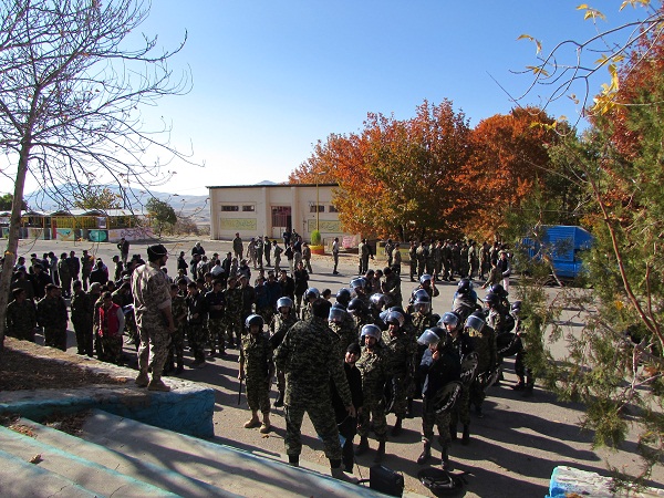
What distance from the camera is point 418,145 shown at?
2605 cm

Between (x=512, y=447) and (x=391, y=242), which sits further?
(x=391, y=242)

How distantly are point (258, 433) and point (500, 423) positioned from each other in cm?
341

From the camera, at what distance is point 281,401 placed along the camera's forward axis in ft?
24.3

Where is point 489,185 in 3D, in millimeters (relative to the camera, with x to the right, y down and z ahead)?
(9595, -3872, 30062)

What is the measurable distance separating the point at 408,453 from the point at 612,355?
11.8 feet

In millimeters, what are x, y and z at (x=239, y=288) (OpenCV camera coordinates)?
(-2027, 862, 10836)

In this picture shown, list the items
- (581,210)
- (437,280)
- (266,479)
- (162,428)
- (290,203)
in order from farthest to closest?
(290,203) → (437,280) → (162,428) → (266,479) → (581,210)

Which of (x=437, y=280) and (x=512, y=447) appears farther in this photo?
(x=437, y=280)

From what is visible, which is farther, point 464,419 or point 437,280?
point 437,280

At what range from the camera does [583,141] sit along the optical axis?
341cm

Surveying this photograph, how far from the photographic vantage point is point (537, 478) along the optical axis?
551cm

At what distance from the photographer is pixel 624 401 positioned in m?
2.98

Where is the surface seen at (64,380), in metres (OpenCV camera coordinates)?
(-3.27, 1.60, 6.04)

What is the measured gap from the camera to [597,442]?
300 centimetres

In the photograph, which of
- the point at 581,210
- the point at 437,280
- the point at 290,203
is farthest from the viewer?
the point at 290,203

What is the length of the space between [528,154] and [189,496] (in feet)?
107

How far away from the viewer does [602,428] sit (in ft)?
9.75

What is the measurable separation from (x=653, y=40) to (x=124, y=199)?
18.6ft

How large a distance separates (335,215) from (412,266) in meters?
17.7

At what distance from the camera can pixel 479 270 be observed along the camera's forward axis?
21578 mm

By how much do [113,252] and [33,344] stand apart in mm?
26255

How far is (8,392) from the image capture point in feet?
17.6
